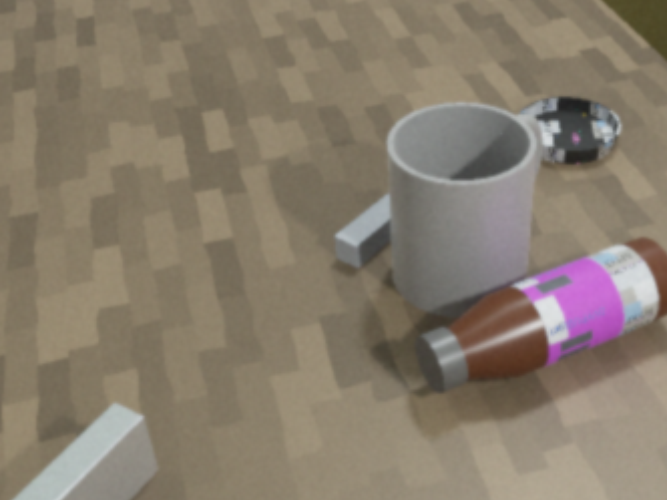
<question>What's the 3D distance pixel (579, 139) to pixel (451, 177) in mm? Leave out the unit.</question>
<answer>138</answer>
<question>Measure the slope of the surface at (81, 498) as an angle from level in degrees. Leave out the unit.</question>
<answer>90</answer>
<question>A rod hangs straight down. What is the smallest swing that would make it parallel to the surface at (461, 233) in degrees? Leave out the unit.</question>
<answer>0</answer>
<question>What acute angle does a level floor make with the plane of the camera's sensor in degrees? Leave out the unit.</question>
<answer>51</answer>
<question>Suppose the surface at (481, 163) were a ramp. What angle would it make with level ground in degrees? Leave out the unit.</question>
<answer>90</answer>
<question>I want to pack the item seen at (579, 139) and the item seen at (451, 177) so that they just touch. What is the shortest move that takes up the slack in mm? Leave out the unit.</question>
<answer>59</answer>
